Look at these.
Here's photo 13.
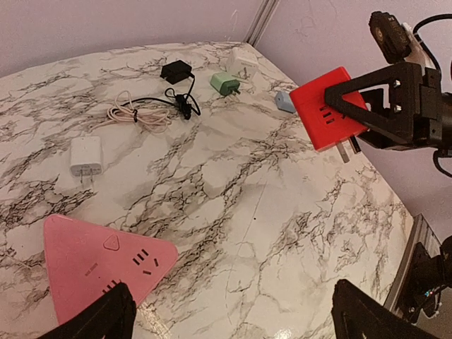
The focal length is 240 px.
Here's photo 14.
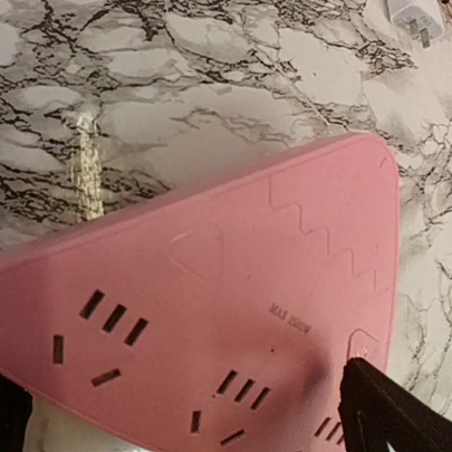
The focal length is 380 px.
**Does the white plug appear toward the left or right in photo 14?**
right

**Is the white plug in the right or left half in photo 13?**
left

